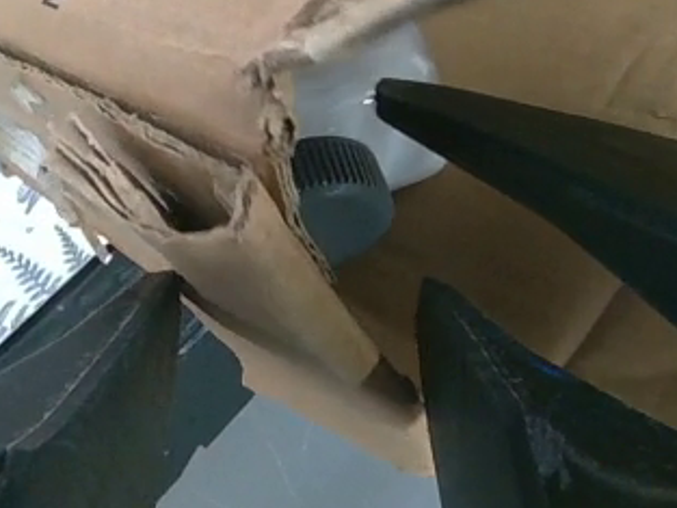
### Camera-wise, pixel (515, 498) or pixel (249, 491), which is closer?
pixel (515, 498)

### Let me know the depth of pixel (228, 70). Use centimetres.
10.5

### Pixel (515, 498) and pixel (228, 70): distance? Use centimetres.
5.9

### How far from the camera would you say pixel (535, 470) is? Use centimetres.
7.7

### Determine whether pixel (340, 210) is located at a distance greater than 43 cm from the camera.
no

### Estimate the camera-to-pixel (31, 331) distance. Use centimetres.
33.4

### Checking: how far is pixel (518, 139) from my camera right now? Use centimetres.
12.9

